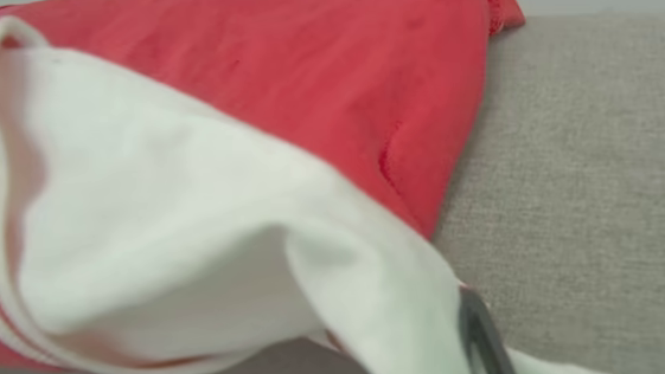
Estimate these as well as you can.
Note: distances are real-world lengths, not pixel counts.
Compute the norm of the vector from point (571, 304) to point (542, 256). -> 21 mm
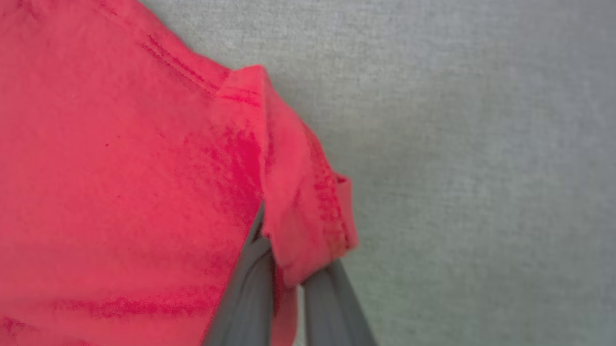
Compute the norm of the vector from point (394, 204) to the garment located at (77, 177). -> 165 mm
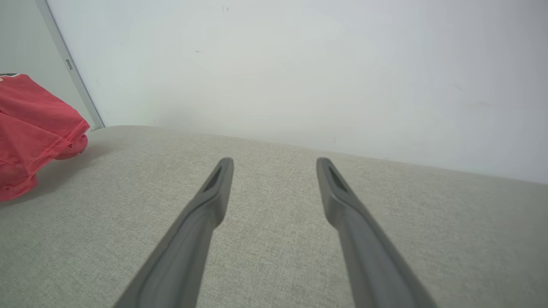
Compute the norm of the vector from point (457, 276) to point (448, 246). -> 33 mm
